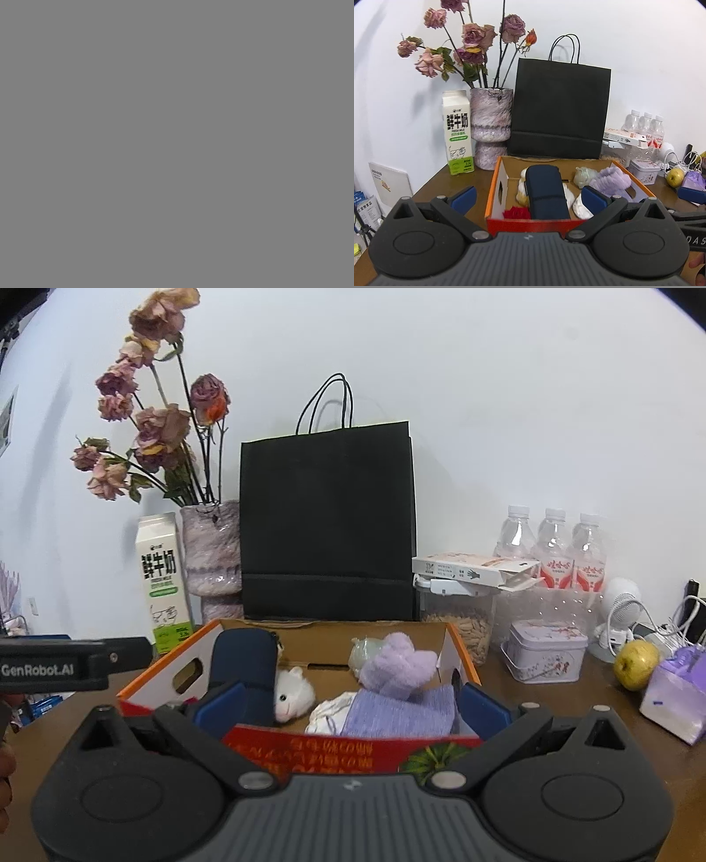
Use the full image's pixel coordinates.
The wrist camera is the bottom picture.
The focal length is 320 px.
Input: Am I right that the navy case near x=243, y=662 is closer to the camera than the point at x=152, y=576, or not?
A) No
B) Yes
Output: B
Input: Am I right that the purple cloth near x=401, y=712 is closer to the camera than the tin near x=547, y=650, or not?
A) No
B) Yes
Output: B
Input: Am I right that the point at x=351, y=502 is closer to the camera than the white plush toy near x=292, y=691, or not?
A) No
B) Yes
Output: A
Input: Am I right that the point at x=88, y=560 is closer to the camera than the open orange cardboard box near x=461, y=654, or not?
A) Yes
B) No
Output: B
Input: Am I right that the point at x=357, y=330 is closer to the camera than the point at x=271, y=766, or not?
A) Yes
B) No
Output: B
